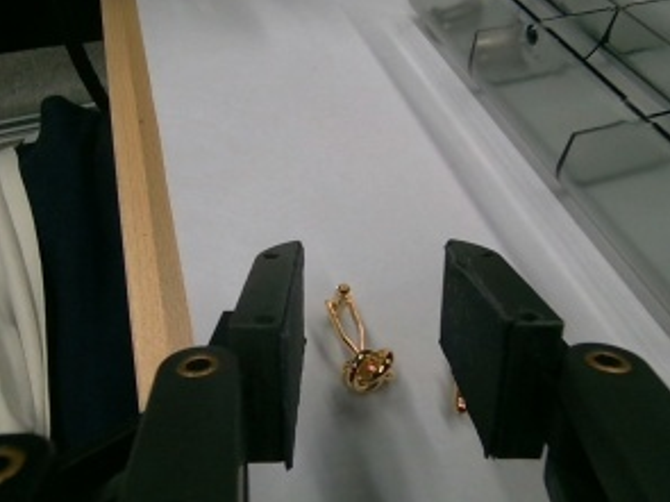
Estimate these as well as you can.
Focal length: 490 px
Q1. the point at column 616, row 221 further from lens than the point at column 512, row 325
A1. yes

Q2. What distance is the point at column 353, row 416 from the camera at (inches)? Round it. Just the number.
A2. 5

Q3. Distance of the small gold clip at column 362, row 350 from the lens (inches)? Round it. Just the number.
A3. 5

Q4. How far back from the point at column 634, row 114 is the point at column 621, row 71 along the optical axis (inches)? Round it. Just the number.
A4. 3

Q5. I'm trying to tell which is farther from the camera, the point at column 30, row 146 or the point at column 185, row 98.
A5. point at column 30, row 146

